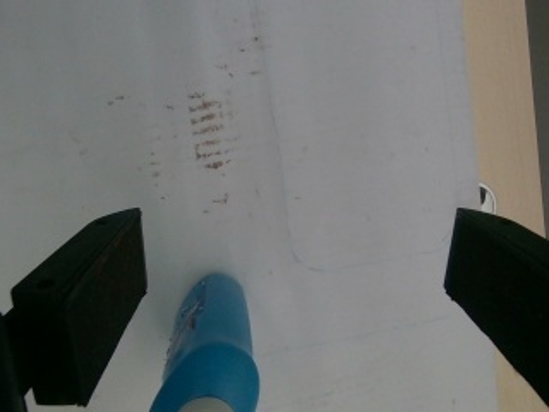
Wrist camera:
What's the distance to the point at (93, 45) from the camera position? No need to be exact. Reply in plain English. The camera is separated from the point at (93, 45) by 328 millimeters.
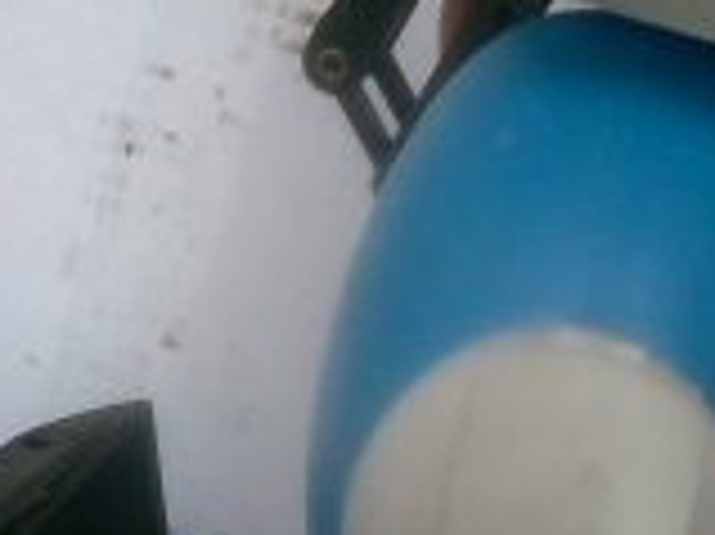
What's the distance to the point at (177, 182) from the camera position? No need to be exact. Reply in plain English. The camera is separated from the point at (177, 182) by 397 millimeters.
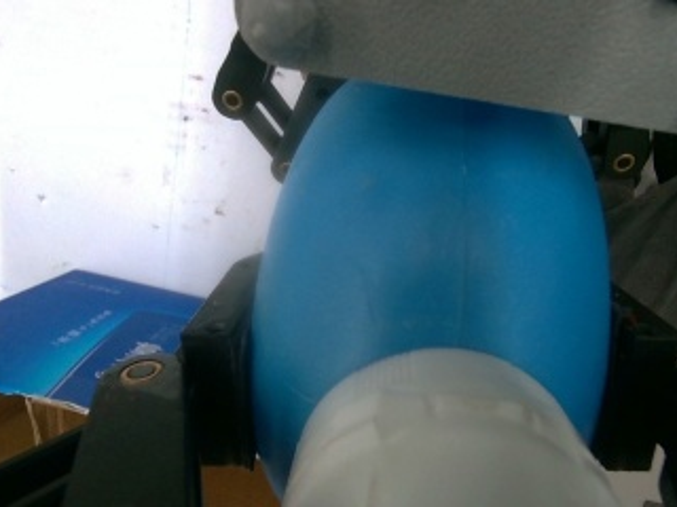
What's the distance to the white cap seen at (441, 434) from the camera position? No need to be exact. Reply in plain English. The camera is separated from the white cap seen at (441, 434) by 50 millimeters.
